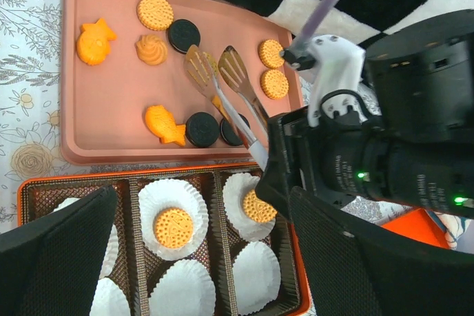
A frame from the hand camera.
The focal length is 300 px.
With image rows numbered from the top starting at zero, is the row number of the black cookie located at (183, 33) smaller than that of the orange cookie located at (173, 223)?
yes
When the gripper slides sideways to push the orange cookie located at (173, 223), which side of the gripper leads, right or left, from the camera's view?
left
